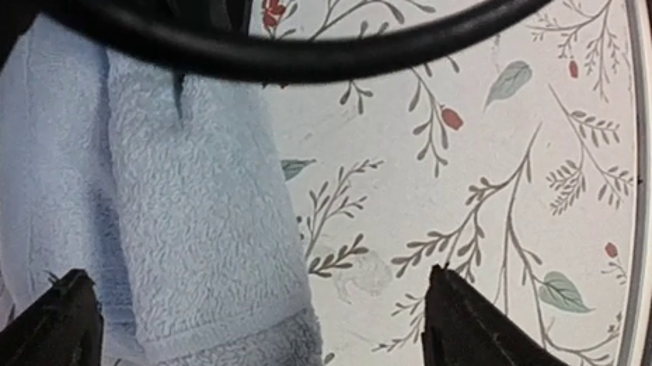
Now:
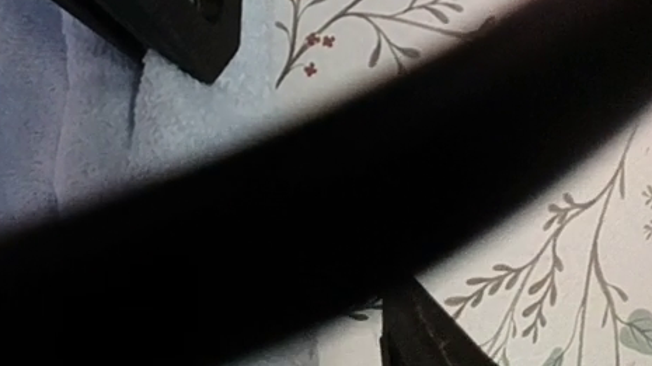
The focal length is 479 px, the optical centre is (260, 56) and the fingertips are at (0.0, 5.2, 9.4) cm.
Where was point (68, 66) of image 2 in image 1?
[100, 75]
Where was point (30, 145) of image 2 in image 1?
[61, 139]
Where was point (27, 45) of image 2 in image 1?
[62, 58]
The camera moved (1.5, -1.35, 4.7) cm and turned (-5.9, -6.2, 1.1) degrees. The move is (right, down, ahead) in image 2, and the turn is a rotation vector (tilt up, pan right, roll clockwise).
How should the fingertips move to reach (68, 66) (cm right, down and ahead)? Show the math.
Match in image 1: (100, 75)
Lens distortion: small
Corrected for the turn = (100, 75) rotated by (5.9, 6.2, -1.1) degrees = (156, 28)
Parallax in x = 156 - 68 = 88 px
Pixels from centre = 156 - 260 = -104 px
Depth = (focal length * move right - pixels from centre * move ahead) / parallax = (479 * 1.5 - (-104) * 4.7) / 88 = (718.5 - (-488.8)) / 88 = 1207.3 / 88 = 13.7 cm
Right of the camera ≈ -5.9 cm
Down from the camera ≈ 0.3 cm
Offset = (right, down, depth) - fingertips = (-5.9, 0.3, 13.7) - (0.0, 5.2, 9.4) = (-5.9, -4.9, 4.3) cm
Between the fingers? no
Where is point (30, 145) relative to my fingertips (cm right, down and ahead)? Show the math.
Match in image 1: (61, 139)
Lens distortion: large, but it has little effect on this depth
Corrected for the turn = (61, 139) rotated by (5.9, 6.2, -1.1) degrees = (123, 90)
Parallax in x = 123 - 30 = 93 px
Pixels from centre = 123 - 260 = -137 px
Depth = (focal length * move right - pixels from centre * move ahead) / parallax = (479 * 1.5 - (-137) * 4.7) / 93 = (718.5 - (-643.9)) / 93 = 1362.4 / 93 = 14.6 cm
Right of the camera ≈ -7.7 cm
Down from the camera ≈ 3.0 cm
Offset = (right, down, depth) - fingertips = (-7.7, 3.0, 14.6) - (0.0, 5.2, 9.4) = (-7.7, -2.2, 5.2) cm
Between the fingers? no
